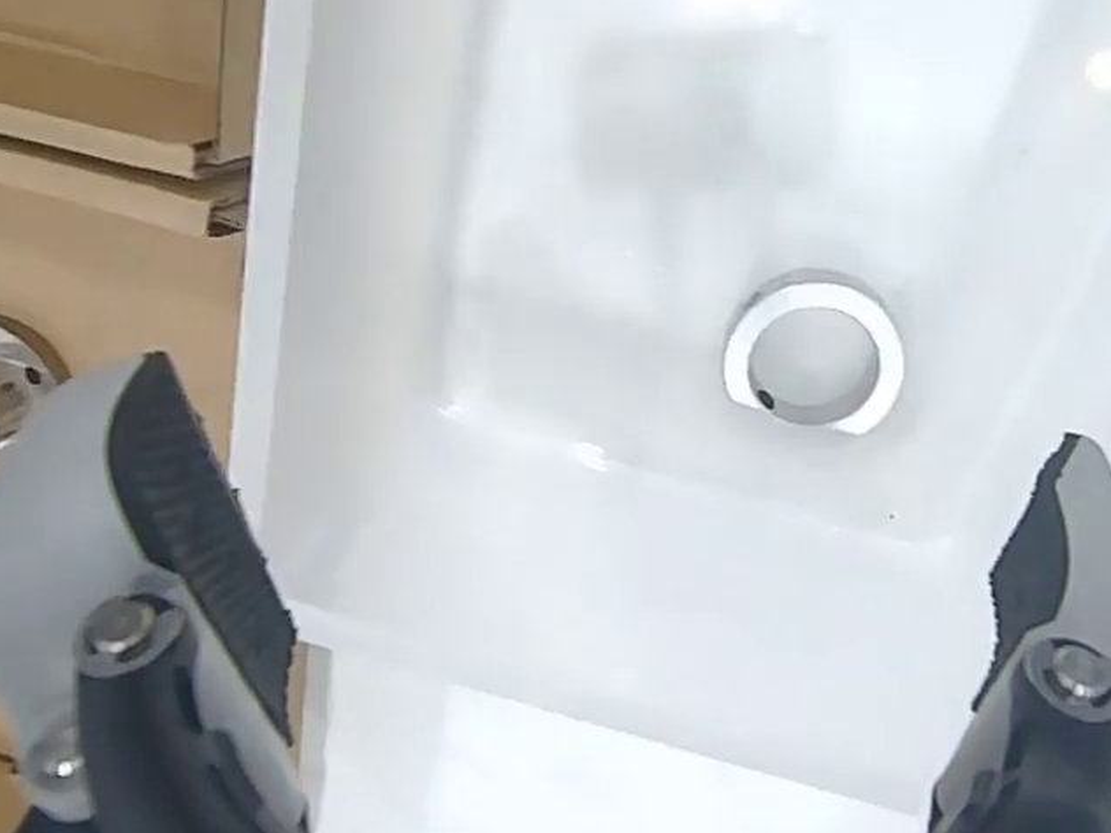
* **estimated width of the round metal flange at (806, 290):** 4.8 centimeters
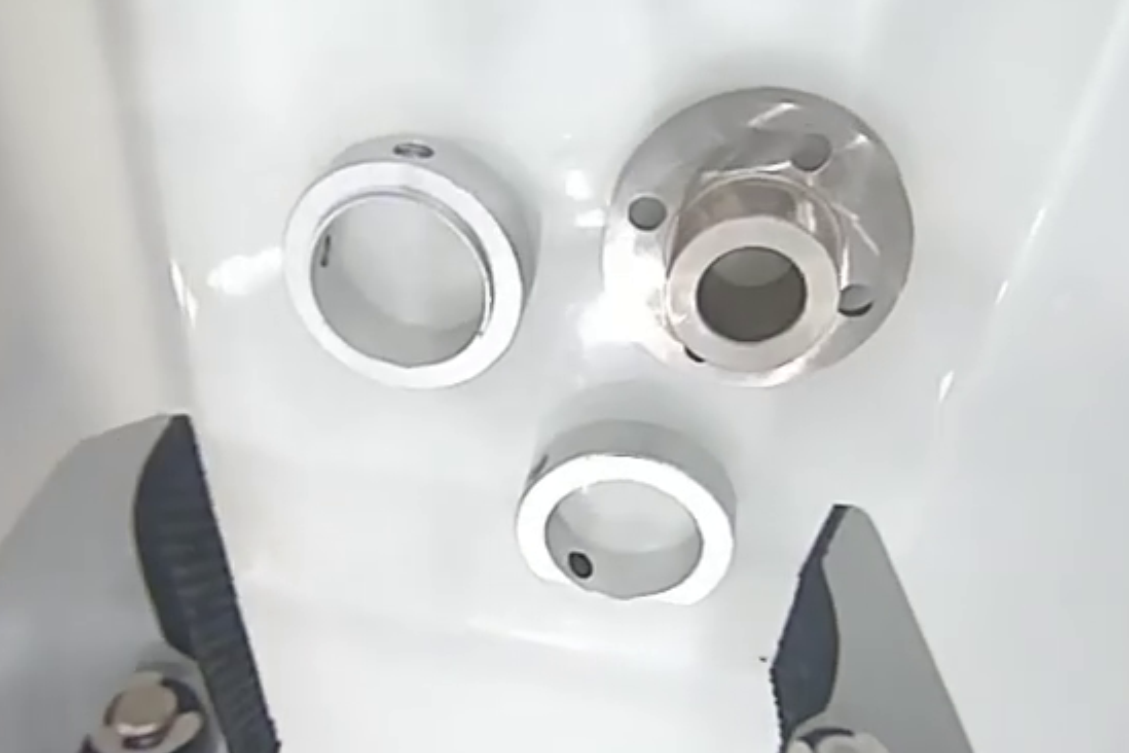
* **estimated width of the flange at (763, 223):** 5.5 centimeters
